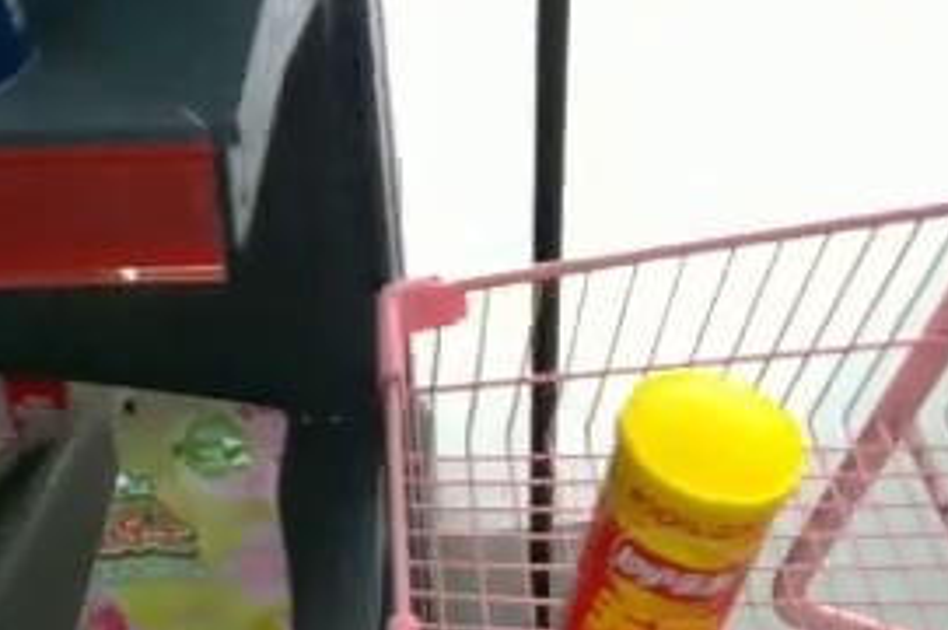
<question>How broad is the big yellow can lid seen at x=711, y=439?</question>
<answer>around 6.5 centimeters</answer>
